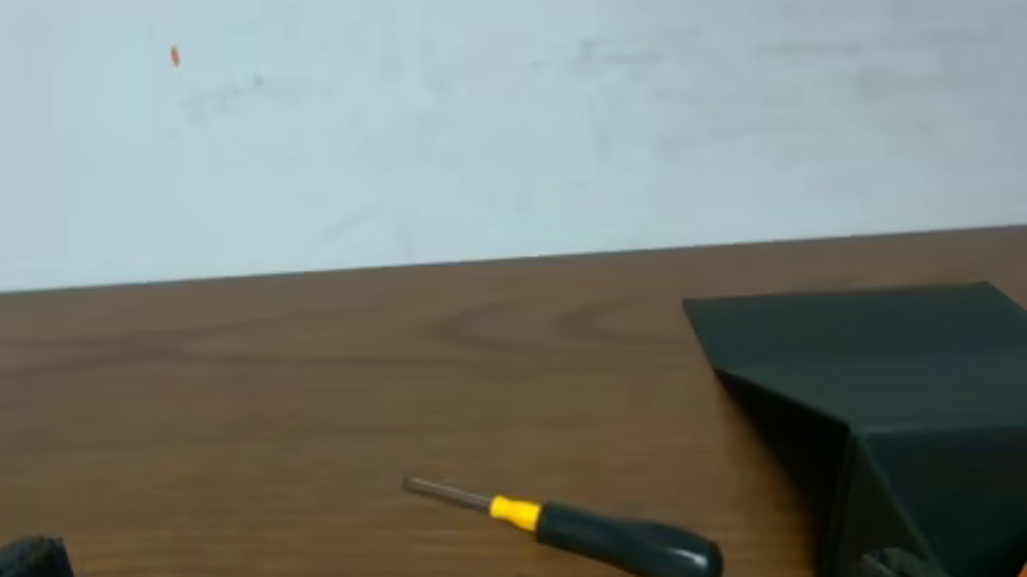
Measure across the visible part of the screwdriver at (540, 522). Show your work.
Real size ~ 14.6 cm
Edge pixels: (409, 490), (722, 568)
Size in pixels = sqrt((722 - 409)**2 + (568 - 490)**2) = 323 px
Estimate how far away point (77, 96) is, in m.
0.545
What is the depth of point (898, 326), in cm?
48.1
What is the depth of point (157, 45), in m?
0.529
